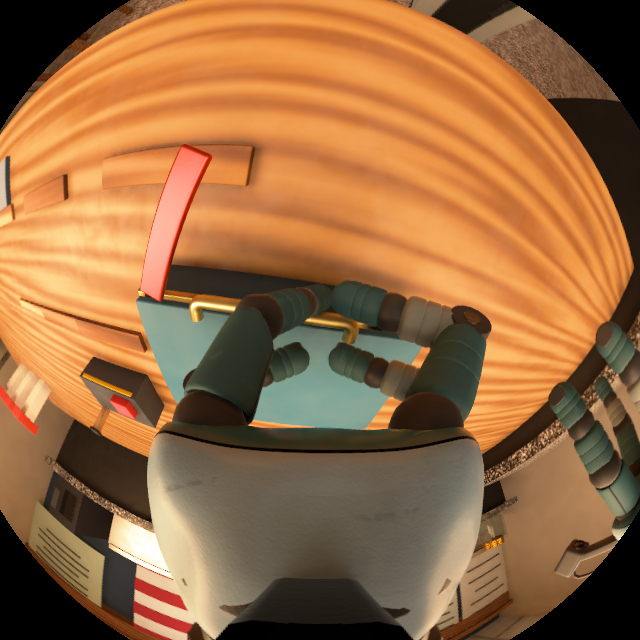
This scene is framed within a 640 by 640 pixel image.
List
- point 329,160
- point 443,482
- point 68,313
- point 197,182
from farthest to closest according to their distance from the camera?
point 68,313 > point 329,160 > point 197,182 > point 443,482

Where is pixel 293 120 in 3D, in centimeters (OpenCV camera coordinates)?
(-1.8, -13.4, 10.8)

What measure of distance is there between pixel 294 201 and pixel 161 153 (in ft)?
0.376

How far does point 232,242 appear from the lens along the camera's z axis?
0.527 feet

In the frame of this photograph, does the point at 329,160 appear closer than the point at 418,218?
Yes

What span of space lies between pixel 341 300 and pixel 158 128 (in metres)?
0.195

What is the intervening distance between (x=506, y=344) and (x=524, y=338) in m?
0.041

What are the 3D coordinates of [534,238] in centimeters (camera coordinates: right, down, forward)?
(22.7, -8.6, 14.8)

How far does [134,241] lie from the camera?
0.150 meters

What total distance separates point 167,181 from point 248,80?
0.341ft

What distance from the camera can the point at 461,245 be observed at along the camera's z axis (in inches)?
6.37

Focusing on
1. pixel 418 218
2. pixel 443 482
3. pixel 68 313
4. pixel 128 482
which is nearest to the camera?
pixel 443 482

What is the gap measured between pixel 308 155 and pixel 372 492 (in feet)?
0.558

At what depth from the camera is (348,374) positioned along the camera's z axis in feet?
0.353

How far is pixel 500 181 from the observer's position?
4.81 inches

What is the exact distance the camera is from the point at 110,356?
0.243 m

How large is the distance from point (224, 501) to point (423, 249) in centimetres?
19.4

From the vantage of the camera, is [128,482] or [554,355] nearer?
[554,355]

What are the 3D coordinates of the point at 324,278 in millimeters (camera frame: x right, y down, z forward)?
(4, -34, 182)

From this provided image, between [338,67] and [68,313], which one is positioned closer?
[338,67]

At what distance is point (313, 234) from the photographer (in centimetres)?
16.0

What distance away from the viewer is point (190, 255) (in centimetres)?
16.4

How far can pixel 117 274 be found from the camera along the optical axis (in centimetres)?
16.7
